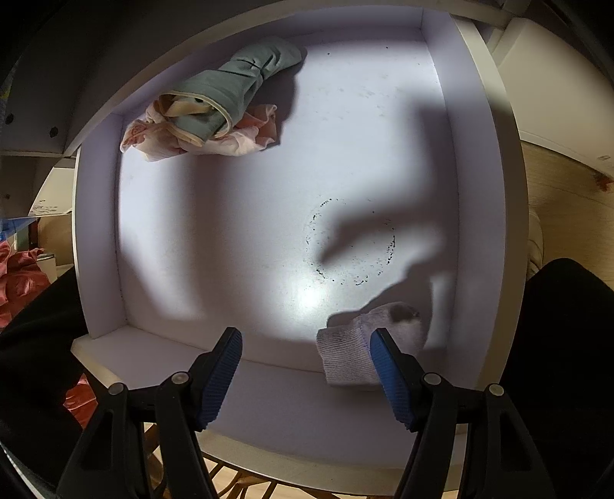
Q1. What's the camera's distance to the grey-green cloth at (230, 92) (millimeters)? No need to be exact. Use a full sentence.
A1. The grey-green cloth at (230, 92) has a depth from the camera of 158 mm.

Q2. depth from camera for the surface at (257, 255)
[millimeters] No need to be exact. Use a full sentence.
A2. Measured from the camera, the surface at (257, 255) is 270 mm away.

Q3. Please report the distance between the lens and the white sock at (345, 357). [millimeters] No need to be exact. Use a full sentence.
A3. The camera is separated from the white sock at (345, 357) by 206 mm.

